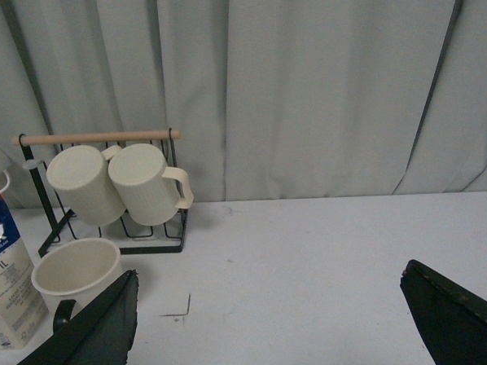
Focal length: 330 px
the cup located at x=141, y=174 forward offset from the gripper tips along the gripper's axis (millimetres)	298
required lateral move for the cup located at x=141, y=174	left
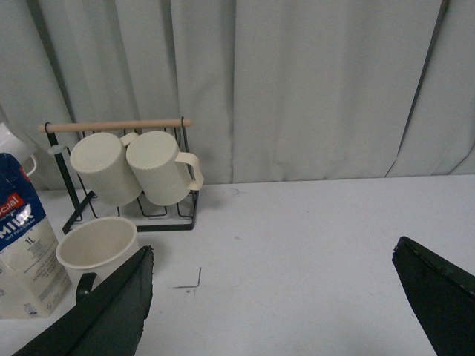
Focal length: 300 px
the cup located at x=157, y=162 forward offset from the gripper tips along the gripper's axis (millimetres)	292
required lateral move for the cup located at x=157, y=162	left
